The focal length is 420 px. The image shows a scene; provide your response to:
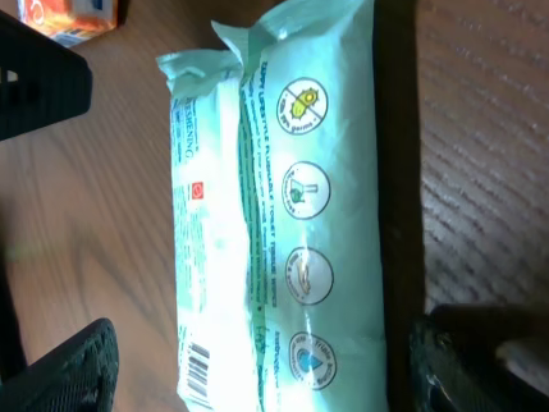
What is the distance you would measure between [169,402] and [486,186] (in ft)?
0.510

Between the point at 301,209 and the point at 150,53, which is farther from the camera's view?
the point at 150,53

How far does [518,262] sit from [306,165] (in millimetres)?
47

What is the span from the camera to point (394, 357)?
0.103m

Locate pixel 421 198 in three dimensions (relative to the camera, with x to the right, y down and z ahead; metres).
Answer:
(0.034, -0.002, 0.097)

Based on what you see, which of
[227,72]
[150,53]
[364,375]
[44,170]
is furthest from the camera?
[44,170]

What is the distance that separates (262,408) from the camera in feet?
0.335

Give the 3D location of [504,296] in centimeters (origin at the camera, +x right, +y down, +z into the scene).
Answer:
(4.7, 1.8, 8.6)

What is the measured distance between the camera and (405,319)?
0.331ft

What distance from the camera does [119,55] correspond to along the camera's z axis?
0.197m

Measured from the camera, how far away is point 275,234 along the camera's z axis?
9.7cm

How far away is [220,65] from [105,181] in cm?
11.9

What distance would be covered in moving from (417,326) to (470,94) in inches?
2.02

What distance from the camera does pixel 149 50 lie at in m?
0.178

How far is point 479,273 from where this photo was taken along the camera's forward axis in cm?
8.9

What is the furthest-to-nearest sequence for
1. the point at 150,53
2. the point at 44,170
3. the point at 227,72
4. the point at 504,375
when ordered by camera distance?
the point at 44,170
the point at 150,53
the point at 227,72
the point at 504,375

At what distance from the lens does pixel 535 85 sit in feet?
0.263

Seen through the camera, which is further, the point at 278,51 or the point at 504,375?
the point at 278,51

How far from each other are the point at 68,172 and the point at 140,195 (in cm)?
9.1

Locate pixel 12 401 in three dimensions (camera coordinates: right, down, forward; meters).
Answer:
(-0.042, 0.032, 0.065)

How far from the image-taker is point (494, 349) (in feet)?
0.287

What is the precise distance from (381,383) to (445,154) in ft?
0.174

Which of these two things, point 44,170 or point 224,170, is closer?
point 224,170
